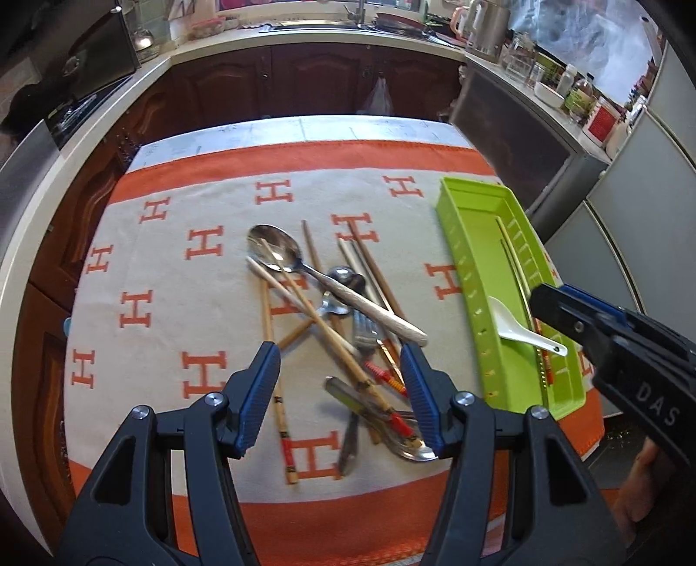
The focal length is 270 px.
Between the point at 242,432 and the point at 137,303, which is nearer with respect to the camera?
the point at 242,432

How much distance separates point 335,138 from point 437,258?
263 mm

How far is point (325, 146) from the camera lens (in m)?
0.385

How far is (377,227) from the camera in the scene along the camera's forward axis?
1.011 ft

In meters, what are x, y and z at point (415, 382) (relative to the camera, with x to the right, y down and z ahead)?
(0.028, 0.040, 0.092)

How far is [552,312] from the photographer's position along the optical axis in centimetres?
10.7

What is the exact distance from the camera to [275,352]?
0.110 meters

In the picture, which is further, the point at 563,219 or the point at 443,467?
the point at 563,219

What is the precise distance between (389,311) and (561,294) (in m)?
0.167

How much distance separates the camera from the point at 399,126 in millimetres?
450

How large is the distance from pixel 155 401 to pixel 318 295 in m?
0.196

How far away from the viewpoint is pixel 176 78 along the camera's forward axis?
1.947 ft

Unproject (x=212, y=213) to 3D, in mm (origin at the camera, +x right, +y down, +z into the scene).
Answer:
(-159, -74, 300)

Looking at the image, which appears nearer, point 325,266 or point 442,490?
point 442,490

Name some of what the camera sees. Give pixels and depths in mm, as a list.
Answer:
- large metal spoon [279, 250]: 265 mm
- fork [365, 331]: 241 mm
- green tray [474, 279]: 243 mm
- white ceramic spoon [510, 329]: 243 mm

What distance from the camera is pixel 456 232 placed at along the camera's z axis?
279mm

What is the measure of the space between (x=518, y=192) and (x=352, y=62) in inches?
27.89

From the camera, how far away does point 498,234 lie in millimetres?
323
